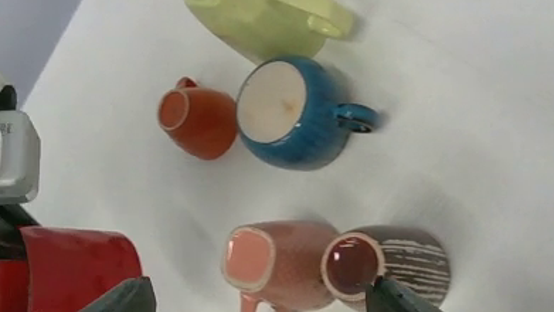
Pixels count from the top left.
Imagine showing someone this image flipped left-to-right; which object would they see farther left, the orange mug located at (196,115) or the brown mug located at (407,254)?
(1) the orange mug (2) the brown mug
(2) the brown mug
With a horizontal ruler's zero at the left edge of the photo, which has the smaller reading, the blue mug located at (296,122) or the orange mug located at (196,115)?
(1) the blue mug (2) the orange mug
(2) the orange mug
Would light from a torch held at the red mug located at (72,267) have to travel left or right across the picture to reach the blue mug located at (296,122)?
(1) left (2) right
(2) right
If the right half of the photo were blacked out, could you still see the brown mug located at (407,254)?
(1) no (2) yes
(1) no
